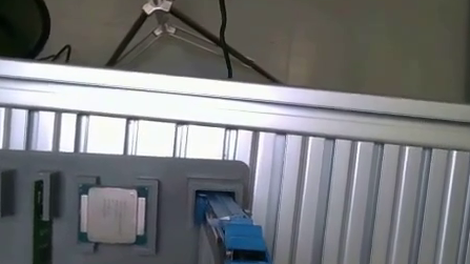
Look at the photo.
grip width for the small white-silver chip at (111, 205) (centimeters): 4
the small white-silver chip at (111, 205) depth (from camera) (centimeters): 31
